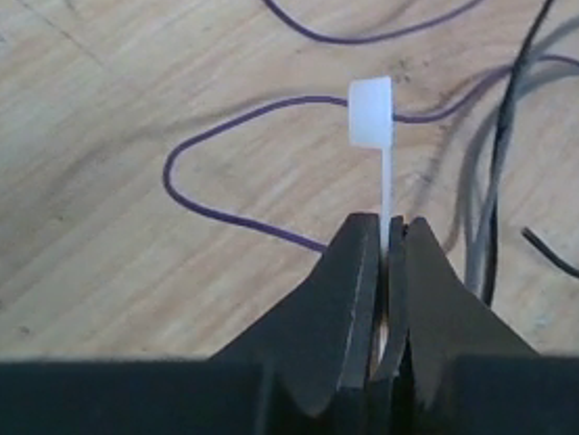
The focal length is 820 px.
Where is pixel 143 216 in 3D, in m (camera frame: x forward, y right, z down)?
(0.217, -0.037, -0.001)

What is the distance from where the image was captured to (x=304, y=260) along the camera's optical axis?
0.230 metres

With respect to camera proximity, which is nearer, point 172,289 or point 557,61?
point 172,289

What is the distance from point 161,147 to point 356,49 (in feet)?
0.240

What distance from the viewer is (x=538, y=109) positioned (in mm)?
280

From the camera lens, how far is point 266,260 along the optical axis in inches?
8.90

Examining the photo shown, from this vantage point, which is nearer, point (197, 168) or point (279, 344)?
point (279, 344)

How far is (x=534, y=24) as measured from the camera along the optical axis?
291 millimetres

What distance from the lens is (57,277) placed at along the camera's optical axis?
0.205m

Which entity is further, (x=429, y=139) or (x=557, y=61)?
(x=557, y=61)

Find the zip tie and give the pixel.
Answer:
(373, 143)

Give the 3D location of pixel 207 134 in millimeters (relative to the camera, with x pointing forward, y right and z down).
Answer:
(230, -22, -23)

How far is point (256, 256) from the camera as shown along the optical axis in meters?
0.225

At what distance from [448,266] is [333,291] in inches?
0.73

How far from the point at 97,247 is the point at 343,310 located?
0.411 feet

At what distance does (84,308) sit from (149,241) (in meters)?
0.023

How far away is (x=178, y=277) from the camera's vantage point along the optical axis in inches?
8.50

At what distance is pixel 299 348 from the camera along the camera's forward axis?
0.086 meters
